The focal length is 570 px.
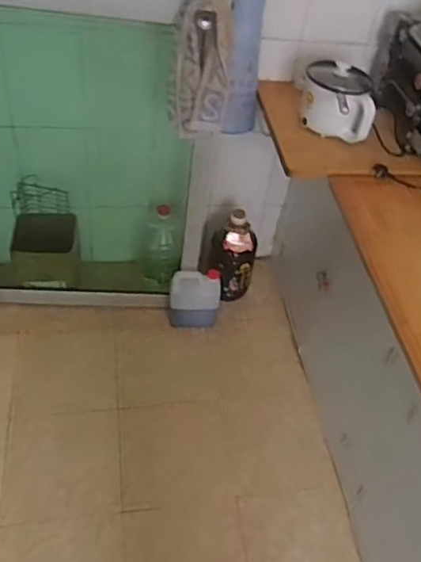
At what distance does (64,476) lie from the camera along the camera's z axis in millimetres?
1565

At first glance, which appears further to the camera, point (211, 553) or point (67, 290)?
point (67, 290)

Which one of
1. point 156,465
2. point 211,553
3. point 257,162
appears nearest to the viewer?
point 211,553

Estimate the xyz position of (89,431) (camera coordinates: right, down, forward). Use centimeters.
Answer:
(-34.4, 42.7, 167.2)

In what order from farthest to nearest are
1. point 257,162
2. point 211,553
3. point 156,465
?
point 257,162 → point 156,465 → point 211,553

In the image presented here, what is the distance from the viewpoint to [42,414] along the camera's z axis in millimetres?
1688

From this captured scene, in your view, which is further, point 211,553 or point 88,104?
point 88,104

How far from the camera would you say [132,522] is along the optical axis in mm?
1502

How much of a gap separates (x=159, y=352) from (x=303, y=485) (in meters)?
0.608

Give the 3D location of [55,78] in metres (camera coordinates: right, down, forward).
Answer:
(-0.432, -0.571, 1.610)

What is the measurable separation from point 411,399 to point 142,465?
764 mm

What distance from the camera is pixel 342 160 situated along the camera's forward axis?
1.440 m

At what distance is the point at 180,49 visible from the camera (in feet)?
4.153

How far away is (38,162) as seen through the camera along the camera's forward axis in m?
1.745

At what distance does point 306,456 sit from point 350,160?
875 millimetres

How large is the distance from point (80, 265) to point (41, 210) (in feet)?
0.722

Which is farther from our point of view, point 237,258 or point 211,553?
point 237,258

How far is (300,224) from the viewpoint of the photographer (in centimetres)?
201.7

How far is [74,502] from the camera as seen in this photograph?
4.996 feet

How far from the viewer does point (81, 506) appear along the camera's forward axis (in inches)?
59.65

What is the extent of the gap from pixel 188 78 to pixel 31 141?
0.626 metres

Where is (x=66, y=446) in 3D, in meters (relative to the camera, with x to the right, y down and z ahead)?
(-0.395, 0.455, 1.626)

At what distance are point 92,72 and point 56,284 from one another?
68.2cm
